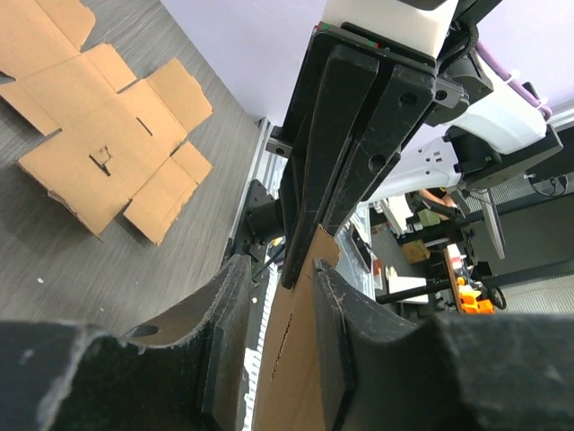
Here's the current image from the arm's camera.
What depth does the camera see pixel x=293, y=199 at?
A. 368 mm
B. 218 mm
B. 218 mm
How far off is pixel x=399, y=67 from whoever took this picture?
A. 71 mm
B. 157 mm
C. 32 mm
B. 157 mm
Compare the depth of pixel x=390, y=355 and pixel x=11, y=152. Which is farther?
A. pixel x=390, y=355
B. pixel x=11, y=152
B. pixel x=11, y=152
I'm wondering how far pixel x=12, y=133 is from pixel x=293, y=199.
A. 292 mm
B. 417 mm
A. 292 mm
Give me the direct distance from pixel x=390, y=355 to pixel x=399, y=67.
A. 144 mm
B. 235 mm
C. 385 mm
A. 144 mm
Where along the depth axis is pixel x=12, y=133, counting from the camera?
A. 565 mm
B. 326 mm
B. 326 mm
